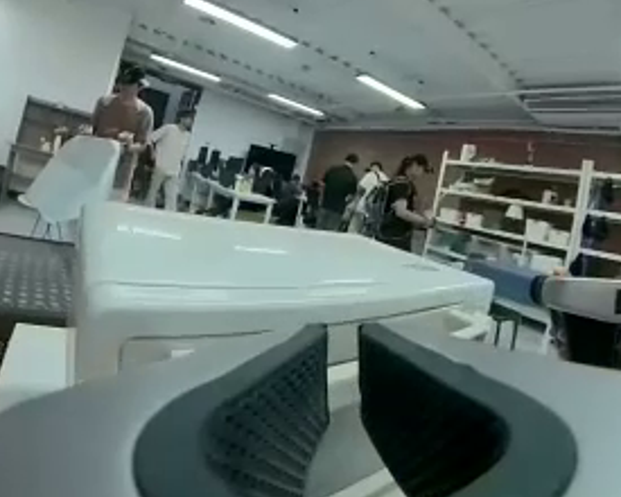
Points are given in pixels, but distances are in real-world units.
<question>Give me the direct distance from pixel (x=583, y=116) to pixel (x=348, y=68).</question>
<answer>approx. 3.17 meters</answer>
<question>need distance pixel (x=610, y=41) to pixel (x=491, y=231)</question>
<answer>approx. 2.43 meters</answer>
<question>Tell me if pixel (x=610, y=41) is beyond 0.87 meters from the camera. Return a boolean.</question>
<answer>true</answer>
<question>pixel (x=488, y=12) or pixel (x=491, y=231) nearer to camera</question>
<answer>pixel (x=488, y=12)</answer>
<question>ok so pixel (x=348, y=68) and pixel (x=583, y=116), which one is further away from the camera in this shot</question>
<answer>pixel (x=348, y=68)</answer>
<question>How far off is pixel (x=497, y=53) from whoever took this picture?</question>
<answer>approx. 2.81 meters</answer>
